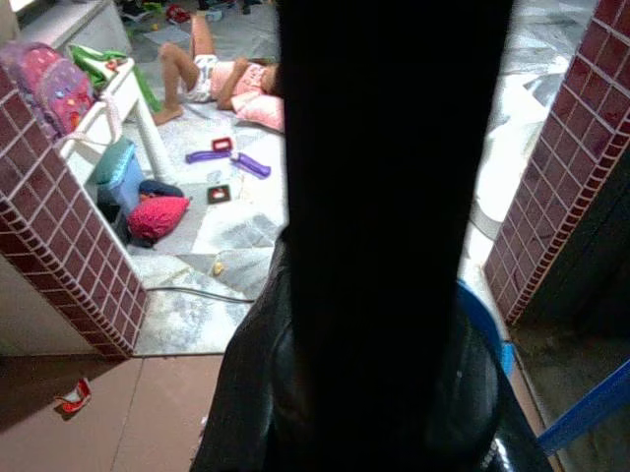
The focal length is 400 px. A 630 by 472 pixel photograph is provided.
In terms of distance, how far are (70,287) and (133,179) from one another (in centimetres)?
55.2

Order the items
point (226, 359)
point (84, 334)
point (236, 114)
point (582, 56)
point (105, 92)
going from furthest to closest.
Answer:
point (236, 114) > point (105, 92) > point (84, 334) > point (582, 56) > point (226, 359)

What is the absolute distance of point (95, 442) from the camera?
78.3cm

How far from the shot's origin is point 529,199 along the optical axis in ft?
2.518

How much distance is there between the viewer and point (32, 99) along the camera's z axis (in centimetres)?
76.4

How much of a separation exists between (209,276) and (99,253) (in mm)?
296

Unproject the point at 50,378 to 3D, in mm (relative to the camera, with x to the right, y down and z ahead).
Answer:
(-588, 315, 870)

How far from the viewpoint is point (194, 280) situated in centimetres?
103.6

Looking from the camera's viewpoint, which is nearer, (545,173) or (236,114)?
(545,173)

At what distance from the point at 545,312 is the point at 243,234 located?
2.549ft

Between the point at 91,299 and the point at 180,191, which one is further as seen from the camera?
the point at 180,191

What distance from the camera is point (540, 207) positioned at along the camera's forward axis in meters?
0.731

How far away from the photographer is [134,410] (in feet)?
2.685

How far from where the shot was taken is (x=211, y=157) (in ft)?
4.598

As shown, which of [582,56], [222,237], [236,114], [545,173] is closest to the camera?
[582,56]

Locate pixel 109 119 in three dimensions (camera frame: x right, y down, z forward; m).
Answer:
(-0.493, -0.273, 0.938)

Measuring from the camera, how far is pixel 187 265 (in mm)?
1070

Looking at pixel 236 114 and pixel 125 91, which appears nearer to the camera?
pixel 125 91

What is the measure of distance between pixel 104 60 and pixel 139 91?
11.3 centimetres

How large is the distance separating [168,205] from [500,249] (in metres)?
0.889

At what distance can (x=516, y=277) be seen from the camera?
83.3 centimetres

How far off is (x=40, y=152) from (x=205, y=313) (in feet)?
1.606

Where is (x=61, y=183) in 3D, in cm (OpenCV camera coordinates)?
(-45.0, -9.0, 69.5)
